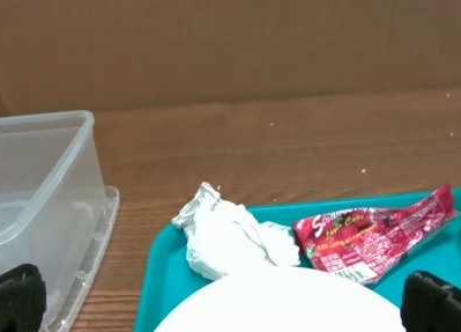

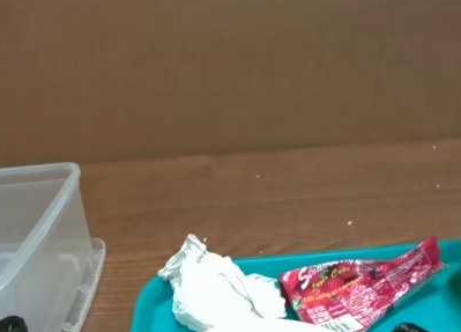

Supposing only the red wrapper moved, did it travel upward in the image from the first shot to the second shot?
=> no
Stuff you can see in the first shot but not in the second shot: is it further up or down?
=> down
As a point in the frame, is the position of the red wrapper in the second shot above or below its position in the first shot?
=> below
